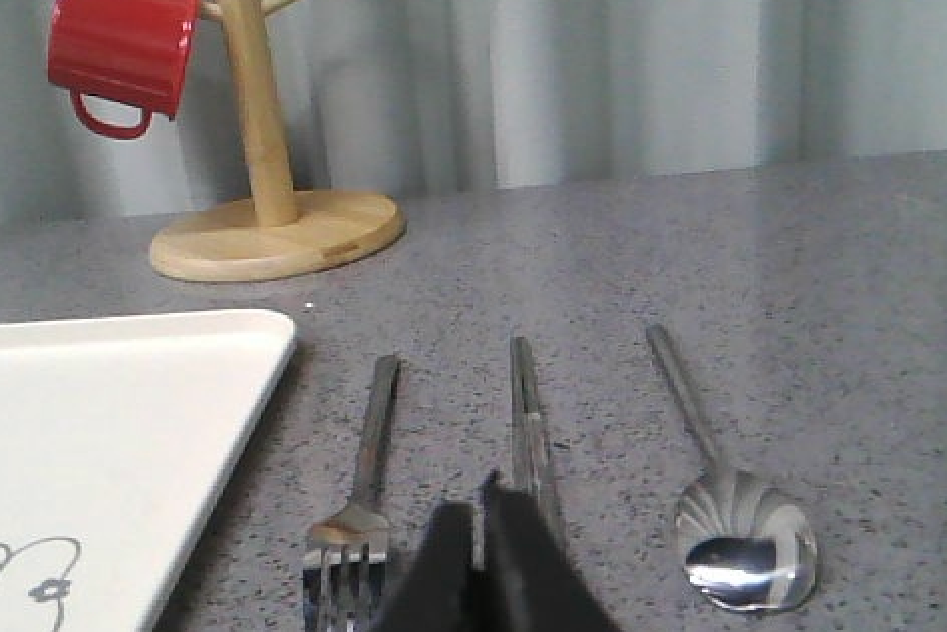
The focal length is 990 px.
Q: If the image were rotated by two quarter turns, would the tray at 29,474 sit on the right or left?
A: right
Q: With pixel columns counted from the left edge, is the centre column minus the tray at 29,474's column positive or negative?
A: positive
